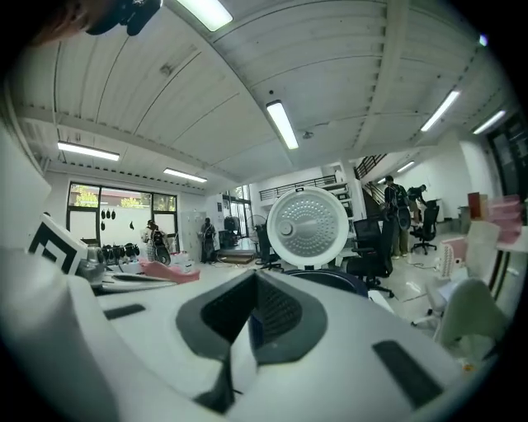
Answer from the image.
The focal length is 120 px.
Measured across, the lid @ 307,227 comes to 27 centimetres.
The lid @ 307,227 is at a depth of 40 centimetres.
